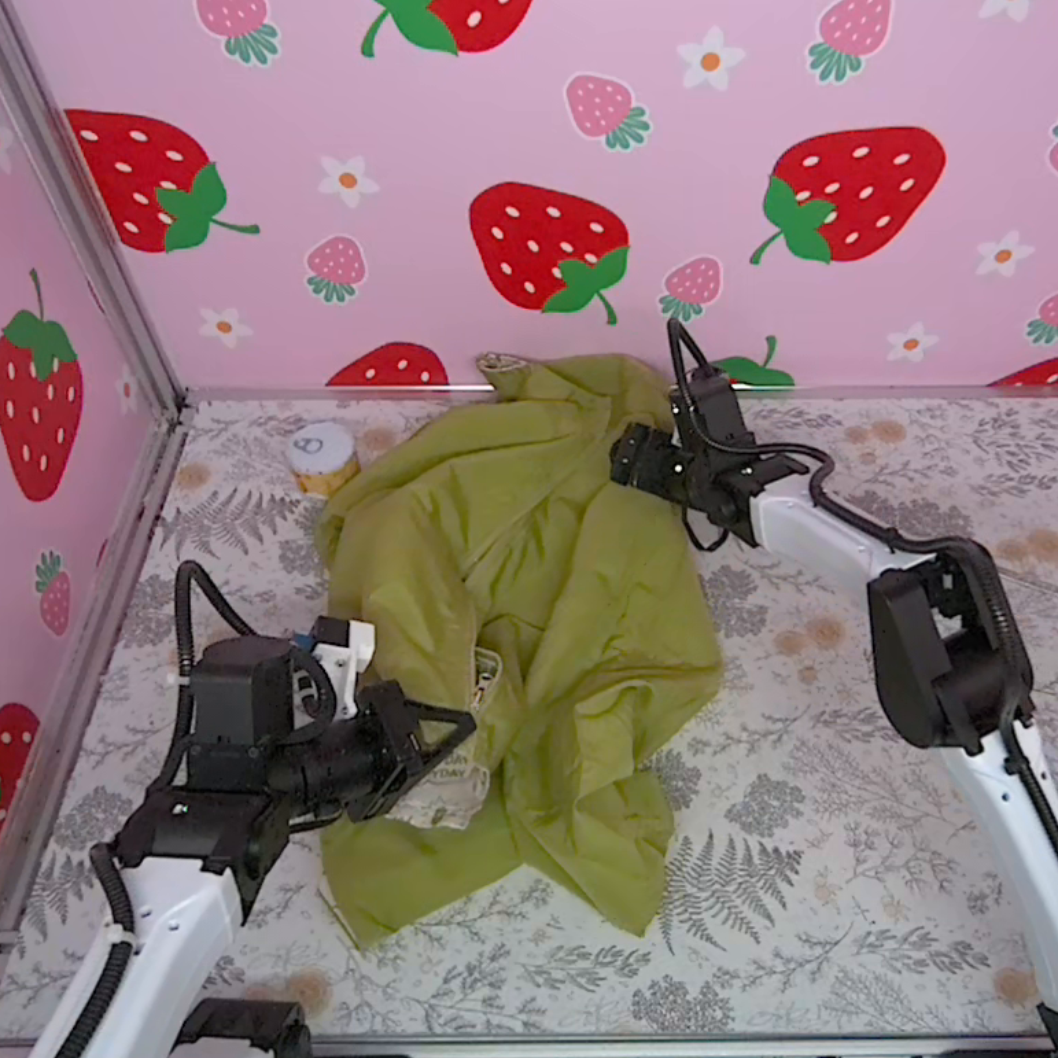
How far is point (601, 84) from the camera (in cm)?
97.7
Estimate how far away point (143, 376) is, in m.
1.21
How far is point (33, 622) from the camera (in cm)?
100.4
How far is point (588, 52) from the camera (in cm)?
95.4
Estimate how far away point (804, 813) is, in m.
0.91
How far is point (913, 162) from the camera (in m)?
1.05
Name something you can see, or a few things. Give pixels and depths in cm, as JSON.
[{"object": "green zip-up jacket", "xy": [515, 550], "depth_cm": 105.2}, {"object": "small white yellow cup", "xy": [320, 456], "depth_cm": 111.2}]
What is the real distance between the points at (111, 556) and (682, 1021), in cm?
79.1
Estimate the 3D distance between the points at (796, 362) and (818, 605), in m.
0.35
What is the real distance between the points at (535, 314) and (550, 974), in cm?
70.7
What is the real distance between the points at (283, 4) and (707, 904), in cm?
88.7
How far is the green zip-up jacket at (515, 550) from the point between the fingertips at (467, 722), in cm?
27.8
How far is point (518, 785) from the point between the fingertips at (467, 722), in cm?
11.2
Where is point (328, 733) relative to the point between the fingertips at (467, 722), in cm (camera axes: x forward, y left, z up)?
-9.3, 8.6, 1.4
